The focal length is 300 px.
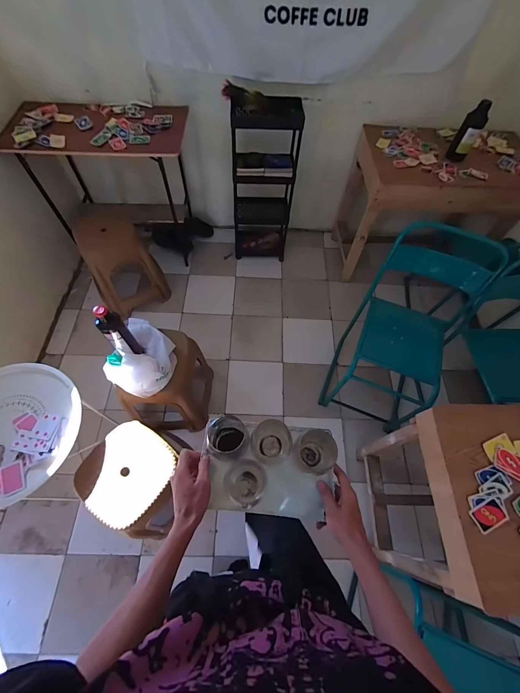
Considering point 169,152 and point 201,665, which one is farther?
point 169,152

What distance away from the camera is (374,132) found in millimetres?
1482

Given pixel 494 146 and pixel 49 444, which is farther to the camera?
pixel 494 146

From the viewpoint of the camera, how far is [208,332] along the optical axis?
2.076 metres

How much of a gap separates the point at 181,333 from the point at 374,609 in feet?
3.229

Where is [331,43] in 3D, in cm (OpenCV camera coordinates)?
(30.0, -127.5, 125.5)

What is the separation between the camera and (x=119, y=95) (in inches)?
55.81

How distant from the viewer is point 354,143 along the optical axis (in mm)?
1592

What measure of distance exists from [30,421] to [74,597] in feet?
2.428

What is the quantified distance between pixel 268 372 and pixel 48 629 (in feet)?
4.289

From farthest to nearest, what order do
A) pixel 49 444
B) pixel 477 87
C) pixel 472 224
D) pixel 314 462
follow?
pixel 472 224, pixel 477 87, pixel 49 444, pixel 314 462

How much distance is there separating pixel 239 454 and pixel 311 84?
1.644m

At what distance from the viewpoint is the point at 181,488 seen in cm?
53.0

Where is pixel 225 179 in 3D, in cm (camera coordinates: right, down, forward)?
(-20.5, -99.4, 177.9)

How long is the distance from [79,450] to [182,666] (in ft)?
4.274

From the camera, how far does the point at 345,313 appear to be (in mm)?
1778

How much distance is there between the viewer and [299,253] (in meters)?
1.951

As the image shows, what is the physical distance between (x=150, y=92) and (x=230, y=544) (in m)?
2.043

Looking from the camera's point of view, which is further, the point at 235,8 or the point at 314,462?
the point at 235,8

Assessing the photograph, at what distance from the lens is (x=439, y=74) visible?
1338 millimetres

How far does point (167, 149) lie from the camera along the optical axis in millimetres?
1375

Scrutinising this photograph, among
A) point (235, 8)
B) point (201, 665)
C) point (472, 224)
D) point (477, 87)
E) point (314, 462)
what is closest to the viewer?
point (201, 665)

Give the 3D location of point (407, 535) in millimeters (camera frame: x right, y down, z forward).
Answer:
(642, 823, 1297)
